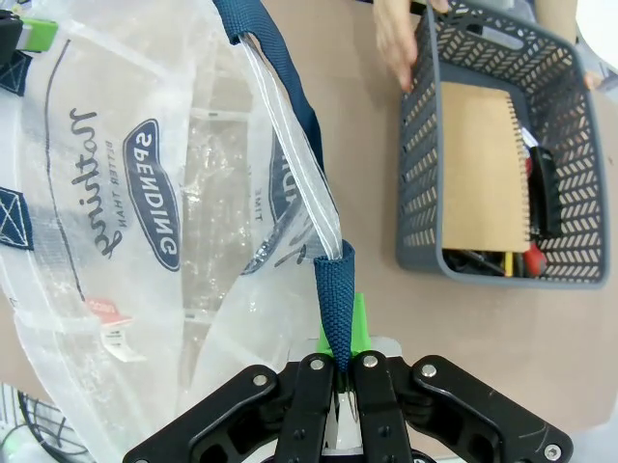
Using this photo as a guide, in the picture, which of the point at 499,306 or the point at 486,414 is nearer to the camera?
the point at 486,414

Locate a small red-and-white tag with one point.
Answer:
(106,313)

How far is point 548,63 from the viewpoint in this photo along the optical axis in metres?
0.328

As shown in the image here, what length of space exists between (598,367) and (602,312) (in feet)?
0.283

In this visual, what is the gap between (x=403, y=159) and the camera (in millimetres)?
351

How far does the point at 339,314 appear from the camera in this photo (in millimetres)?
115

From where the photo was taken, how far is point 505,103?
0.345 meters

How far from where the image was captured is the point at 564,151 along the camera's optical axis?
0.332m

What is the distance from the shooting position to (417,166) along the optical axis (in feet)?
0.998

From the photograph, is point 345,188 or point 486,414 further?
point 345,188

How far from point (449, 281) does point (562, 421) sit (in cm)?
29.4

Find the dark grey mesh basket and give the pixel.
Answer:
(417,193)

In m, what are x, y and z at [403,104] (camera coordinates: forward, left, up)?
(0.357, -0.098, 0.147)

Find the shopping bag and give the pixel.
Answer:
(145, 212)

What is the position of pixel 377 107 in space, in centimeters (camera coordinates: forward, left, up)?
(40.5, -7.7, 16.1)

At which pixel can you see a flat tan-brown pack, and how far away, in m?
(480, 169), 0.338 m

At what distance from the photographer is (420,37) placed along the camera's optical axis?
293 mm

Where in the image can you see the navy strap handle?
(300, 101)

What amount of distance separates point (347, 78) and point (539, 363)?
17.59 inches

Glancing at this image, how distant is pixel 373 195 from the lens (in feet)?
1.266

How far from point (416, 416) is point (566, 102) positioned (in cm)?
41.3
